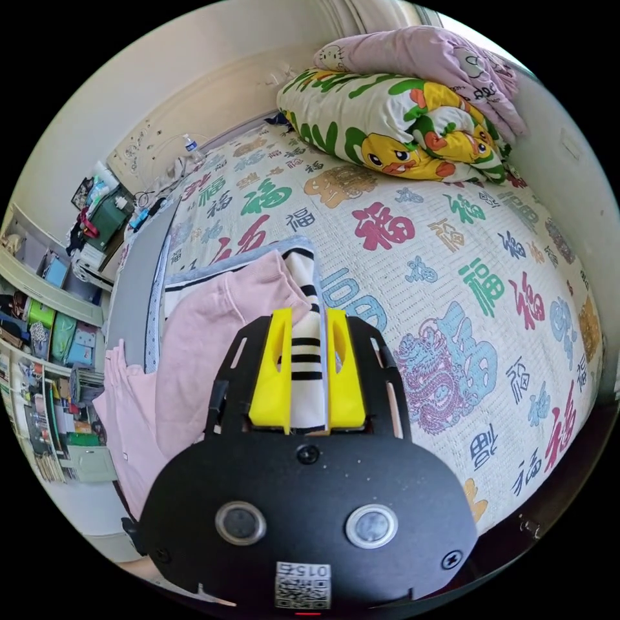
how far away is the point at (x=432, y=377) from the camera in this shot
1: 439 mm
2: 195 mm
3: 659 mm
4: 292 mm
=> 4
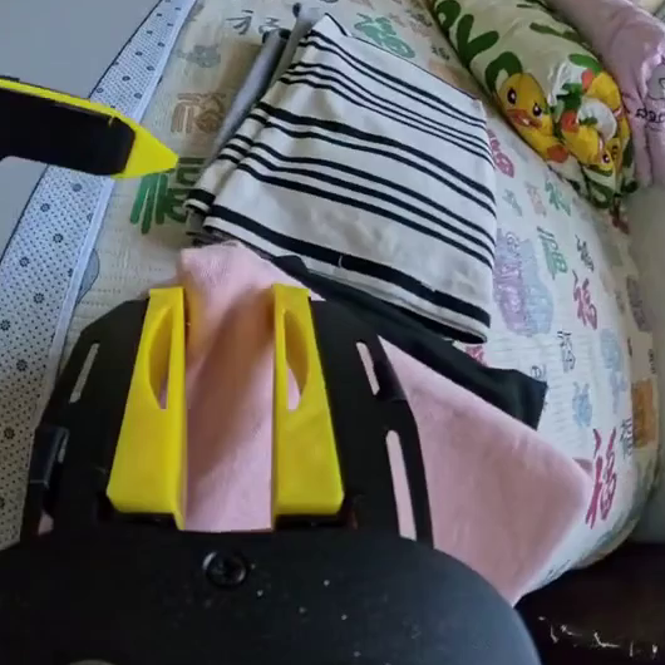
how far away is the point at (x=486, y=136) from the camera in this shot
1: 2037 mm
2: 548 mm
3: 1056 mm
=> 2
